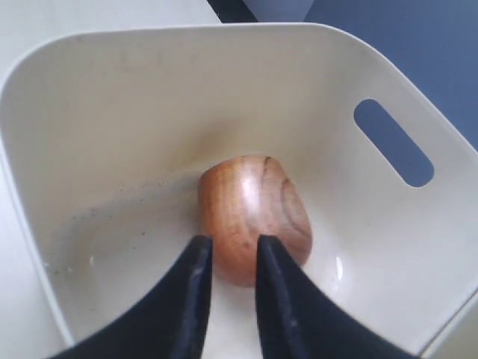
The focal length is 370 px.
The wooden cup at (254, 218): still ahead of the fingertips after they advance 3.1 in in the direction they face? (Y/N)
Y

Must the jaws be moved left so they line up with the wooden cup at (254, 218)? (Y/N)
N

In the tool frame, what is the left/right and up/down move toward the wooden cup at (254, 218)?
right: 0.5 in and down: 2.1 in

